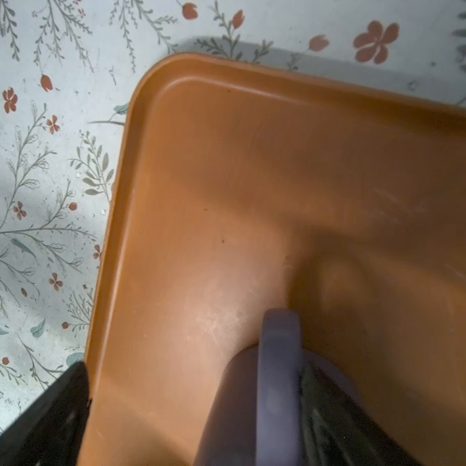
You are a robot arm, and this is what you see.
Give the distance from the end effector fingertips to the orange tray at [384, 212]. I need it in cm. Leave out the unit.
=> 11.1
